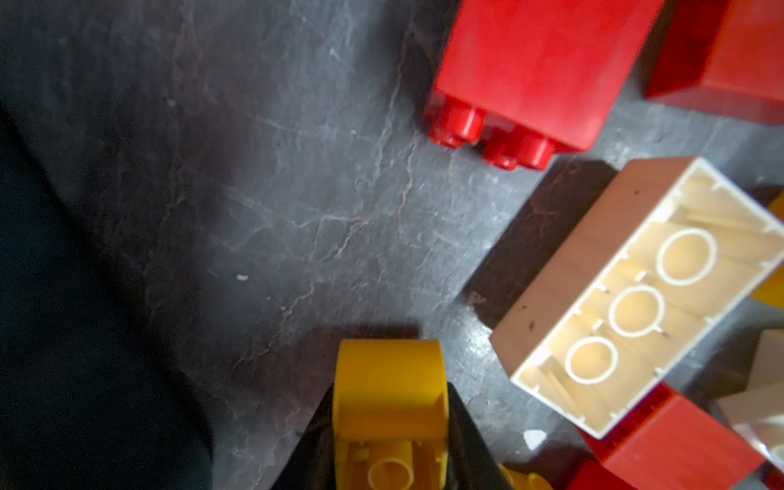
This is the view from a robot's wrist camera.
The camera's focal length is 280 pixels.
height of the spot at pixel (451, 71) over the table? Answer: Its height is 1.2 in.
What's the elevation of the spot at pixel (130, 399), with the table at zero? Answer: It's 0.8 in up.
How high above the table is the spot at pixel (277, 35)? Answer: Its height is 0.0 in.
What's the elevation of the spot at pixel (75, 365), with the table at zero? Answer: Its height is 1.0 in.
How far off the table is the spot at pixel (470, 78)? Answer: Its height is 1.2 in.
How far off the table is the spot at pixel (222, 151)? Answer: It's 0.0 in up.
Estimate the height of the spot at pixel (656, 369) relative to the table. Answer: Its height is 0.9 in.
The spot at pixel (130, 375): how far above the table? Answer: It's 0.6 in up.
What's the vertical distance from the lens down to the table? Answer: The camera is at 3.4 in.
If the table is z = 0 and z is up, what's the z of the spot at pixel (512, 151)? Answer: It's 1.0 in up.
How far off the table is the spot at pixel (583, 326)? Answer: It's 0.7 in up.
